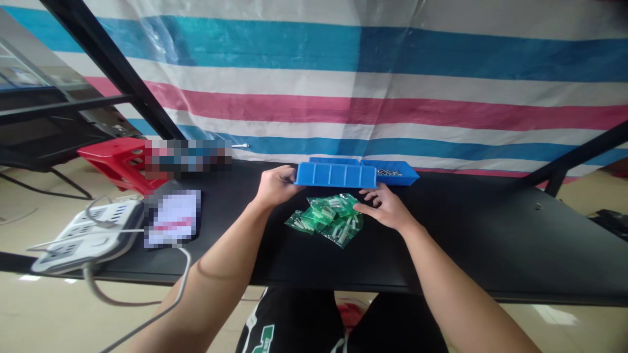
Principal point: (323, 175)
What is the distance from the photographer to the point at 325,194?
441 mm

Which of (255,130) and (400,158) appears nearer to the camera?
(255,130)

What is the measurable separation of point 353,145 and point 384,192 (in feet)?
0.760

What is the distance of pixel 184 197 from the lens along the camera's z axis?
367 millimetres

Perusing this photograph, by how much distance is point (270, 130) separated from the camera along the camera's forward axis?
414 mm

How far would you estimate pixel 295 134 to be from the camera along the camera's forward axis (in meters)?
0.425

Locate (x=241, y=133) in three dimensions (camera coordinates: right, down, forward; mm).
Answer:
(-219, -149, 420)

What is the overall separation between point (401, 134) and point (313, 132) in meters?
0.252

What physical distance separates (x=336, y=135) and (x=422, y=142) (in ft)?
0.872

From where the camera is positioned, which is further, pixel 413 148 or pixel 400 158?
pixel 400 158

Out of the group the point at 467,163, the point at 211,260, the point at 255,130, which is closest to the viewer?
the point at 211,260

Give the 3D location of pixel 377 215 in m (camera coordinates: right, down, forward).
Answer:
(0.097, 0.096, 0.280)

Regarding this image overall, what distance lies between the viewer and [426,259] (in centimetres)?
24.8

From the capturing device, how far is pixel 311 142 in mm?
456

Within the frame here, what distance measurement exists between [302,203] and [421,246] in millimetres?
285

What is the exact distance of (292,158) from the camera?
1.606ft

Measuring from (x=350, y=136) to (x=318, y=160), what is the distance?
5.19 inches

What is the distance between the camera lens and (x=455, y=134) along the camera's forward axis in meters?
0.432

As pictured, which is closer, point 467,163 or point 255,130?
point 255,130

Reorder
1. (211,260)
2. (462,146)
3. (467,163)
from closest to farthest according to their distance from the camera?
1. (211,260)
2. (462,146)
3. (467,163)

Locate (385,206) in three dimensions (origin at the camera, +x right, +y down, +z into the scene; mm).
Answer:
(116, 77, 290)

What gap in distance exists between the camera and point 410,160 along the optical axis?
21.64 inches

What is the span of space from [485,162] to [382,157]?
347mm
